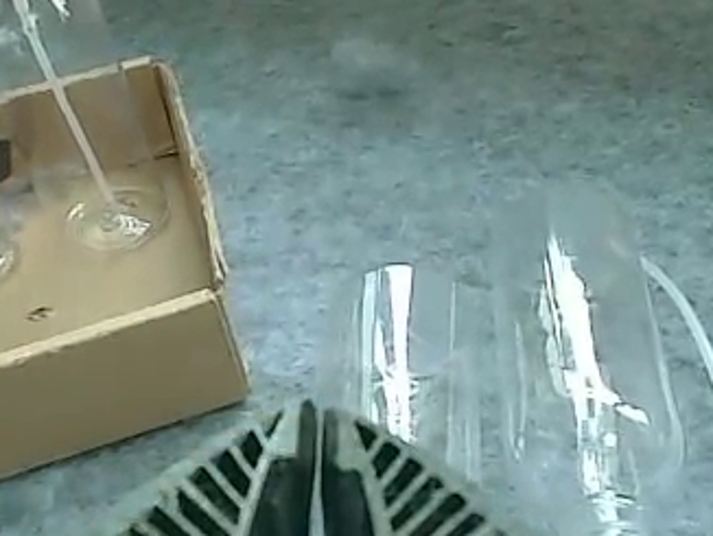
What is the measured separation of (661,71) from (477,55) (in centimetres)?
7.7

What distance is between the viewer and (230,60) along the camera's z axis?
44.7 cm

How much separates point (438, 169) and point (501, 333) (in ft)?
0.306

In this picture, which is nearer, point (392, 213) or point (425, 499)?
point (425, 499)

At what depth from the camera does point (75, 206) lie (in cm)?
34.2

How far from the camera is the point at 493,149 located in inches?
14.23

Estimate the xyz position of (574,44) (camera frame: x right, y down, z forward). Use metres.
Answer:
(0.092, -0.094, 0.411)

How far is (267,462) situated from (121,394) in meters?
0.155

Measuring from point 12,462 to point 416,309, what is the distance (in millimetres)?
117

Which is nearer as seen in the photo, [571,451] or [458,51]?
[571,451]

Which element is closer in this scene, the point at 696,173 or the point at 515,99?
the point at 696,173

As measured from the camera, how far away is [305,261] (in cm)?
32.9

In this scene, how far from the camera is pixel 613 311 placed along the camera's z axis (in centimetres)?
25.5

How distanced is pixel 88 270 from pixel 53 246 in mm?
23

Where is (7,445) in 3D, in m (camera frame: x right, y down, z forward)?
(-0.092, 0.047, 0.267)

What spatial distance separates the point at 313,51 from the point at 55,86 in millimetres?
160

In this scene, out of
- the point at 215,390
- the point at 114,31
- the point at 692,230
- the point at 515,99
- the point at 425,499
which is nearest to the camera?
the point at 425,499

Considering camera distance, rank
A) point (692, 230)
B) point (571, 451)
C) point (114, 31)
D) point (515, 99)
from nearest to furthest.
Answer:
point (571, 451) → point (692, 230) → point (515, 99) → point (114, 31)

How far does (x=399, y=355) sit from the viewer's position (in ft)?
0.807

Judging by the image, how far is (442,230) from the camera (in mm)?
330

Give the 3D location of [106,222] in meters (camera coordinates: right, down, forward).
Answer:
(-0.087, -0.016, 0.347)

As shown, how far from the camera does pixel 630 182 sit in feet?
1.096

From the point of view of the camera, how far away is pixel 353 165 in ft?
1.211
